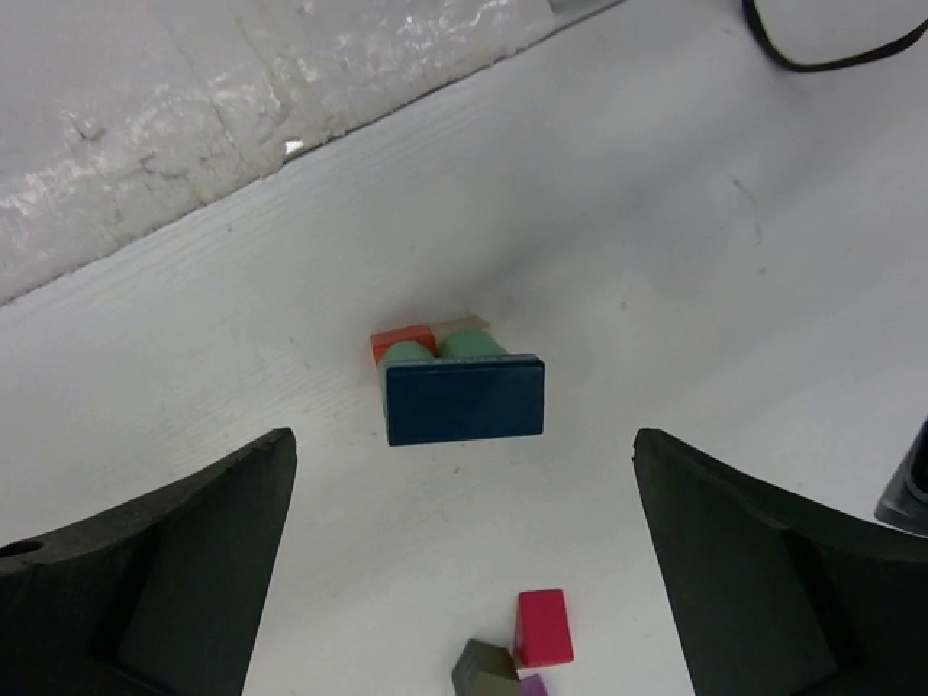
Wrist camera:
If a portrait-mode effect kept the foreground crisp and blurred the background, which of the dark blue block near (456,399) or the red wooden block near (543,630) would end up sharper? the dark blue block
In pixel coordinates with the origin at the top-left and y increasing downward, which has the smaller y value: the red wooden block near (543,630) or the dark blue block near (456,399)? the dark blue block
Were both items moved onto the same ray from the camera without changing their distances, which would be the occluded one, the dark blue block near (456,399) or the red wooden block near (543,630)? the red wooden block
